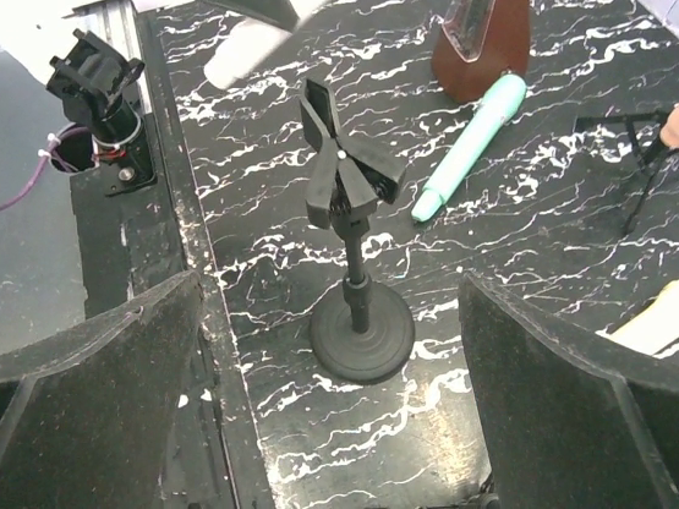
Looking down the gripper's axis, how far ahead of the tips is the round-base stand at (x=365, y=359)?
A) 123 millimetres B) 49 millimetres C) 78 millimetres
A

The round-base stand, relative to the gripper: left side or right side?
A) right B) left
A

